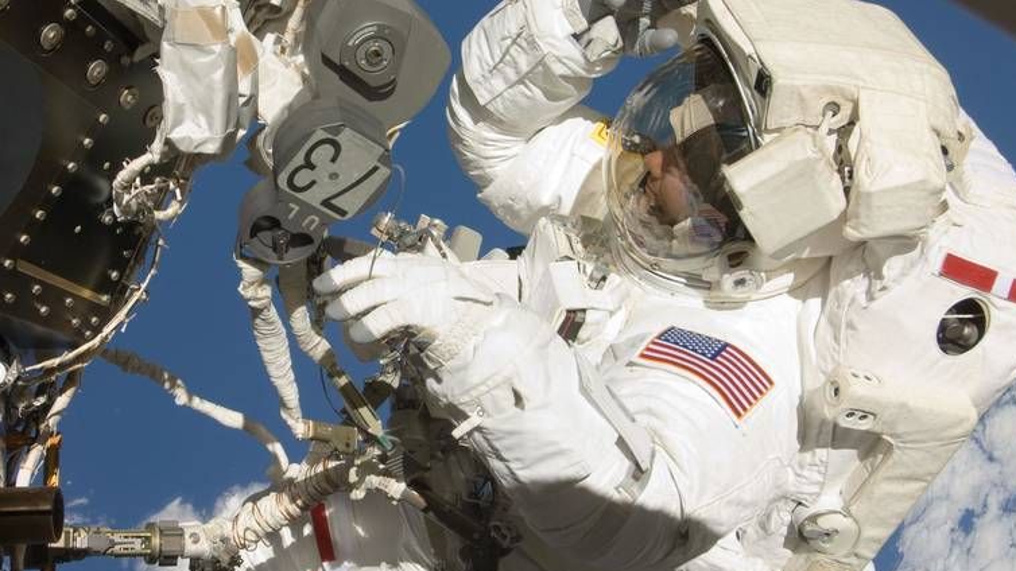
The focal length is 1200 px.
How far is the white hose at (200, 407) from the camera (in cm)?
243.0
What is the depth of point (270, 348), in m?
2.238
